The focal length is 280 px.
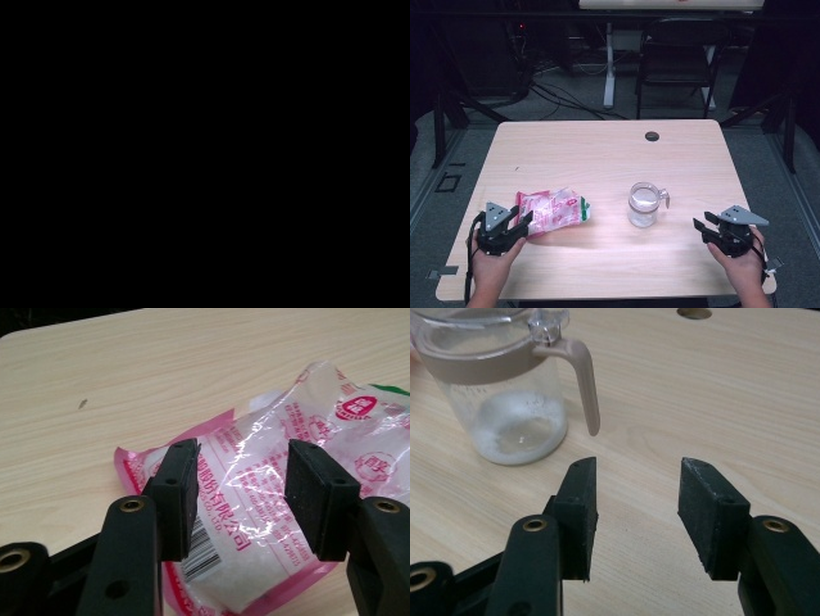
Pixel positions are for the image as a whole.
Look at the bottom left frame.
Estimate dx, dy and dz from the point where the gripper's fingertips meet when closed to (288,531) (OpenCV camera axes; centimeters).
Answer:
(3.0, 4.0, 3.2)

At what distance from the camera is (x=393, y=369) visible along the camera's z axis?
0.293 meters

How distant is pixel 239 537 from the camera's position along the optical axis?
0.455 feet

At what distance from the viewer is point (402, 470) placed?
138mm

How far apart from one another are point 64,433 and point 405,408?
0.276 metres

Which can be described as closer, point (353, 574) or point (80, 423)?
point (353, 574)

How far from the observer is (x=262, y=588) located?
0.448 feet

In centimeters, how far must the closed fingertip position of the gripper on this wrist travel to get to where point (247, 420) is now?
7.0

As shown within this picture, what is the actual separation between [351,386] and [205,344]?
215 mm

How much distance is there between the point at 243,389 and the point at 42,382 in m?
0.230

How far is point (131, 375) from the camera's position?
32.3cm

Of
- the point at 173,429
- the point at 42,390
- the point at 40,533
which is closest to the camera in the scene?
the point at 40,533

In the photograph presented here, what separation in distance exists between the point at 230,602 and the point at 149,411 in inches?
7.74

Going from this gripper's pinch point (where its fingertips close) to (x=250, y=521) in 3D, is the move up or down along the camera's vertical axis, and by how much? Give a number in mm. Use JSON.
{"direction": "down", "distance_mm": 35}

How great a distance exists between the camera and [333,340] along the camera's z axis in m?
0.341

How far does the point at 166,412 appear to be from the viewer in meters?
0.275

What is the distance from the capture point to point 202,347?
353mm

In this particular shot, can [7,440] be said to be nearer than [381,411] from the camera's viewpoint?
No

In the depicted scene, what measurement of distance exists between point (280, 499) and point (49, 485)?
18.3 centimetres

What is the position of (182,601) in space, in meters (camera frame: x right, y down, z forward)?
(-0.011, 0.069, 0.139)

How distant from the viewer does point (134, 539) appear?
0.063m

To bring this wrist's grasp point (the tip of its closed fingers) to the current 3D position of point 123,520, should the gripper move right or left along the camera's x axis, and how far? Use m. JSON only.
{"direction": "left", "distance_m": 0.032}

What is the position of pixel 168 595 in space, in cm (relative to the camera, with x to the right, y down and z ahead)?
(-1.8, 6.8, 14.3)

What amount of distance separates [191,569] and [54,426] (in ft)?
0.697

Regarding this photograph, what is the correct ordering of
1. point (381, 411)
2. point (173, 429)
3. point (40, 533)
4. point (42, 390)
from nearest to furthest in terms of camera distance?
point (381, 411) → point (40, 533) → point (173, 429) → point (42, 390)

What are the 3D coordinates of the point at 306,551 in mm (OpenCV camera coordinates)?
(51, 44, 135)

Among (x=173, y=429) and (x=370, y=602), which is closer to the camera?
(x=370, y=602)
